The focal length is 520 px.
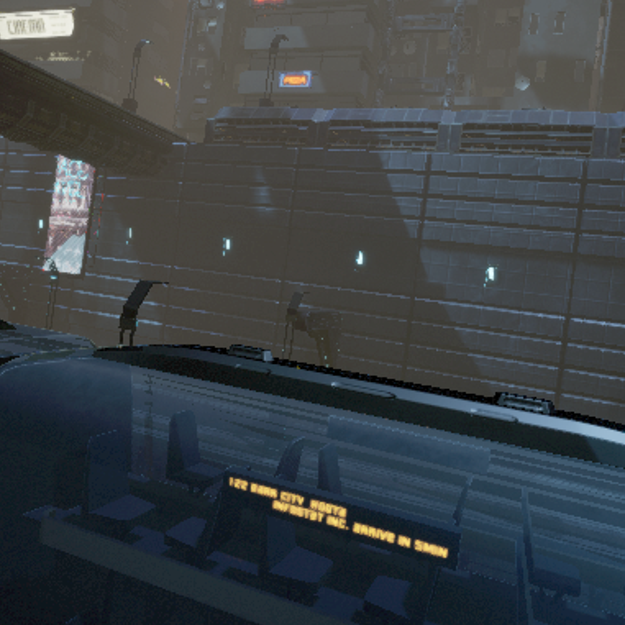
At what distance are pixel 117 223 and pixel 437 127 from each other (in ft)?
54.9

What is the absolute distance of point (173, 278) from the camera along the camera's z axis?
26.0 meters

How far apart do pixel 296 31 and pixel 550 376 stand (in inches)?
1087

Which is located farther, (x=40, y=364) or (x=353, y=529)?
(x=40, y=364)

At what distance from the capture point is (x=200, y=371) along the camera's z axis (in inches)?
219

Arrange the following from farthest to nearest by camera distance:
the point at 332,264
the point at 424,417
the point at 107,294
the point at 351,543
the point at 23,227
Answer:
1. the point at 23,227
2. the point at 107,294
3. the point at 332,264
4. the point at 351,543
5. the point at 424,417

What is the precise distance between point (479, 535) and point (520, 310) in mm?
15638

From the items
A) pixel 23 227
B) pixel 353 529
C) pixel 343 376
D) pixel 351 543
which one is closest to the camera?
pixel 353 529

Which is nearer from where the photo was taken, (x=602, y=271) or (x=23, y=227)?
(x=602, y=271)

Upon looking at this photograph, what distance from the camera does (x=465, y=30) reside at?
3381cm

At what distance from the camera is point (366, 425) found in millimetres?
6233

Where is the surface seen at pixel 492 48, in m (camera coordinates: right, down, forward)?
(13.14, -19.20, 35.75)

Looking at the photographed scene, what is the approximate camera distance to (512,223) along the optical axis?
1949 centimetres

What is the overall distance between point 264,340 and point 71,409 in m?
17.5

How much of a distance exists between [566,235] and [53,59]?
4721 centimetres

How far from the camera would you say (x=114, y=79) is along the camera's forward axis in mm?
47124

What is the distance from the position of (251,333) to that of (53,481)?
17584mm

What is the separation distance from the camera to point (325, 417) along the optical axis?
2247cm

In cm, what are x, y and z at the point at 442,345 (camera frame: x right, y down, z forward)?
(526, 127, 2072)

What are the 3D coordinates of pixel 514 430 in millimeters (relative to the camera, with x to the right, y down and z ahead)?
(1697, 977, 4299)

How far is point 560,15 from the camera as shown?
30.0 m

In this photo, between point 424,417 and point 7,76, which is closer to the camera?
point 424,417

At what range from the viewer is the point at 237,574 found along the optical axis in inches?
201
